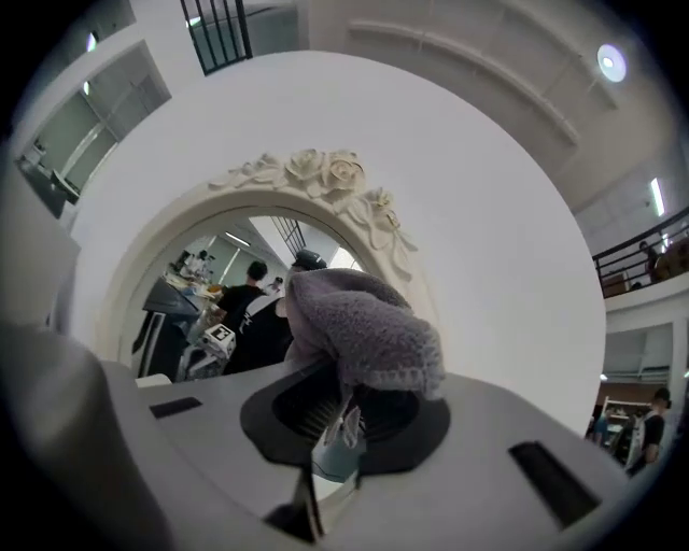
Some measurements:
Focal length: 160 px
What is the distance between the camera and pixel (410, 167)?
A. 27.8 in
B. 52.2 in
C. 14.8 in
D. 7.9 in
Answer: D. 7.9 in
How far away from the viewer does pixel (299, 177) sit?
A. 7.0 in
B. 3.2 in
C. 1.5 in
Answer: A. 7.0 in
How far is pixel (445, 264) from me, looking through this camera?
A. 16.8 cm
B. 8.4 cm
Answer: A. 16.8 cm
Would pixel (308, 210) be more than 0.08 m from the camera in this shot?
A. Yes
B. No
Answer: A. Yes
